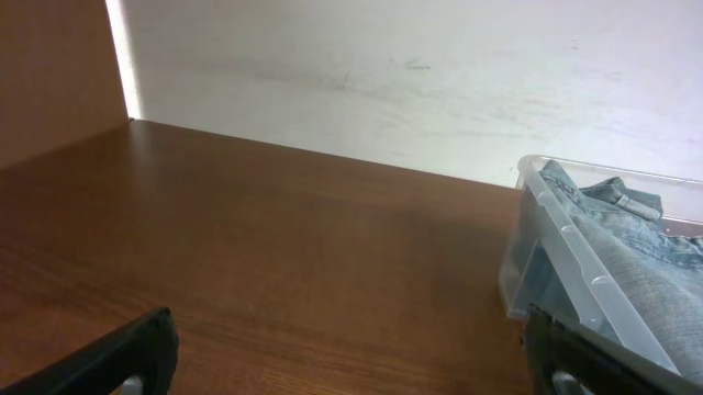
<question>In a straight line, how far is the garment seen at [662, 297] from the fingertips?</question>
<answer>about 202 millimeters</answer>
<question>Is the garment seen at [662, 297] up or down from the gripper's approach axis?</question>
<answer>down</answer>
